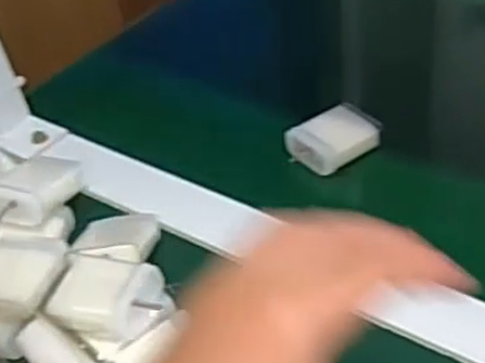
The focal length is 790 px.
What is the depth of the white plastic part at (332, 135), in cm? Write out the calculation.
Endpoints: (295, 161), (370, 116)
Physical span ≈ 5.8 cm
Span in pixels = sqrt((370 - 295)^2 + (161 - 116)^2) = 87 px
Depth = focal length * physical span / span in pixels = 790 * 5.8 / 87 = 52.7 cm
